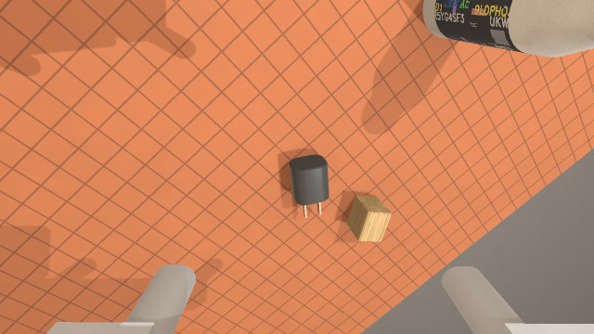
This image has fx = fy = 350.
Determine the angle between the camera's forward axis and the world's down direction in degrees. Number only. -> 30
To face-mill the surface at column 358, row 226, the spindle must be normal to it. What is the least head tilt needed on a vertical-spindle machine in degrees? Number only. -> 88
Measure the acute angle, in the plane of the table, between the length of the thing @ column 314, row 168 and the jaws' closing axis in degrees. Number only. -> 84
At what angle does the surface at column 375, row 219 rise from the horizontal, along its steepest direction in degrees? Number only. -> 0
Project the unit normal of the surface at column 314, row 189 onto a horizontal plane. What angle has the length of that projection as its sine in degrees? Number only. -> 0
